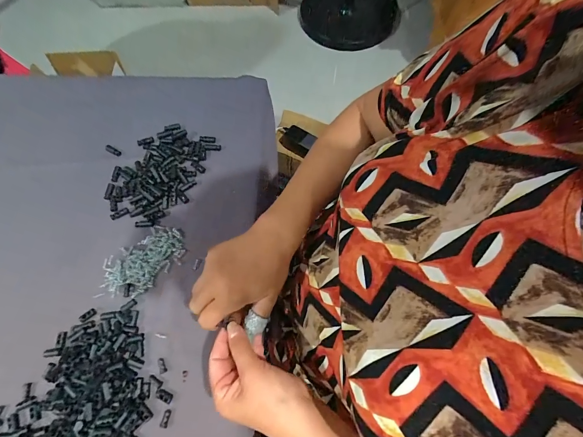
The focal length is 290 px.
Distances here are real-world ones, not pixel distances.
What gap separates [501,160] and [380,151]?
92 mm

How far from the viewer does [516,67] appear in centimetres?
19.3

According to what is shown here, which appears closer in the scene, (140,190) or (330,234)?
(330,234)

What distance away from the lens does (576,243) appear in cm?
14.7

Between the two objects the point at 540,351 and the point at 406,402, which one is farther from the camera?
the point at 406,402

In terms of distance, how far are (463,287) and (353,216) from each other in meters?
0.100

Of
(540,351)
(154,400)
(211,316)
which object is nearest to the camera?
(540,351)

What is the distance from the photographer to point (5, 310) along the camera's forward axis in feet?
1.491

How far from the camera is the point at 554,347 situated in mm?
148

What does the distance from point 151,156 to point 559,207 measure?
48.5 centimetres

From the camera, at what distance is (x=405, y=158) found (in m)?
0.240

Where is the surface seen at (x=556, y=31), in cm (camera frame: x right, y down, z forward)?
(15.9, -11.2, 17.4)

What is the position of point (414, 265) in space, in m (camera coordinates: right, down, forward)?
(0.094, 0.036, 0.222)

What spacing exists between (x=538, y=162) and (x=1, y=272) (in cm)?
68.7

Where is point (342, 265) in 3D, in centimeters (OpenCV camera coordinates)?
(4.5, 4.2, 25.9)

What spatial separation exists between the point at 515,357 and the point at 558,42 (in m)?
0.185

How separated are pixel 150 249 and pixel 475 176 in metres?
0.388

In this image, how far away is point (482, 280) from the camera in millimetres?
183

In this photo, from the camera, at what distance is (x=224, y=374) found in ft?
0.973

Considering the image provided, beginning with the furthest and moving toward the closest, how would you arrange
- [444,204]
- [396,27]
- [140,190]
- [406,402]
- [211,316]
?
[396,27] → [140,190] → [211,316] → [444,204] → [406,402]

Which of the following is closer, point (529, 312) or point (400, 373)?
point (529, 312)

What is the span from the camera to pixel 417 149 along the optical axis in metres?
0.230

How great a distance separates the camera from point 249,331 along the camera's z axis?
313 mm
